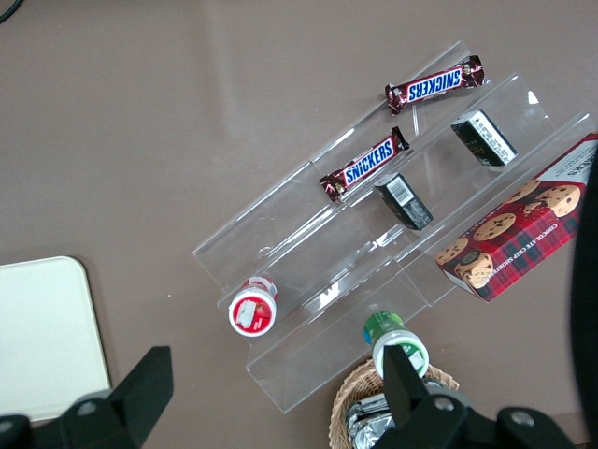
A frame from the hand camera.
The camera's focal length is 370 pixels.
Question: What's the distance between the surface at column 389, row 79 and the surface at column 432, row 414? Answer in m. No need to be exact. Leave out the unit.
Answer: 0.54

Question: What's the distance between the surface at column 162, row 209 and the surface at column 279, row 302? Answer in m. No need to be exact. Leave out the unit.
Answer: 0.23

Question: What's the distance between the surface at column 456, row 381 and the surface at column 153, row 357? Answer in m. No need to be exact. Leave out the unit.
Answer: 0.59

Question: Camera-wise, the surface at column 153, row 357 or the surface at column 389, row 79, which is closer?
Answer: surface at column 153, row 357

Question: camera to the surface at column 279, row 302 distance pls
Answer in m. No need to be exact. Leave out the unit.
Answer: 0.58

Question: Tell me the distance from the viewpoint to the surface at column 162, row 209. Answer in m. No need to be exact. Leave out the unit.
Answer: 0.57

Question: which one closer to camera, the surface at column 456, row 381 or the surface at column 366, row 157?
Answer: surface at column 366, row 157

